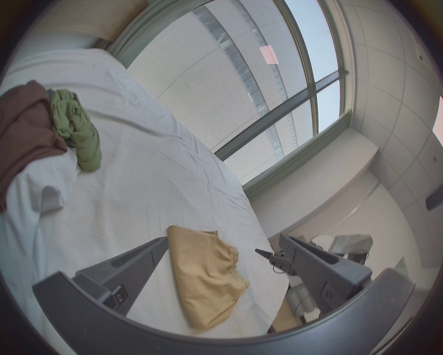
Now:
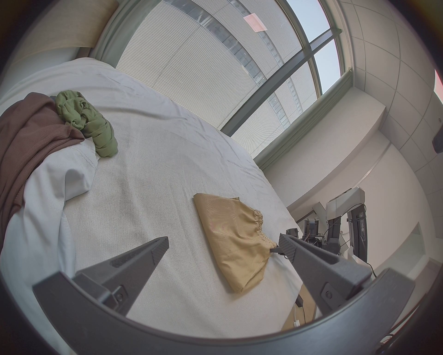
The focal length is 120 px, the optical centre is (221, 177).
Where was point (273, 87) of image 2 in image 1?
[273, 119]
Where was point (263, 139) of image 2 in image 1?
[254, 168]
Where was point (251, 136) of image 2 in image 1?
[243, 164]
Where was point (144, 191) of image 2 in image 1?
[118, 216]
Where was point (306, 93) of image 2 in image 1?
[304, 129]
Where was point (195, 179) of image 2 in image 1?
[174, 207]
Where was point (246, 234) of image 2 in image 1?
[217, 272]
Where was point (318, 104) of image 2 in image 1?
[313, 141]
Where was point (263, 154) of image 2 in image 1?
[253, 182]
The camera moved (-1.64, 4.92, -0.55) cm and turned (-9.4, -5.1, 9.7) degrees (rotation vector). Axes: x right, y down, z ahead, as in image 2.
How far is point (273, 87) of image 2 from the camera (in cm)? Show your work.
Match in image 1: (273, 119)
Lens distortion: too large to triangulate
Estimated depth: about 110.1 cm
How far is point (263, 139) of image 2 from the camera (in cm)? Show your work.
Match in image 1: (254, 168)
Lens distortion: small
Corrected for the turn = (254, 168) rotated by (9.4, 5.1, -9.7) degrees = (263, 141)
Disparity in y = 141 - 139 = 2 px, too small to triangulate
Estimated depth: about 171.0 cm
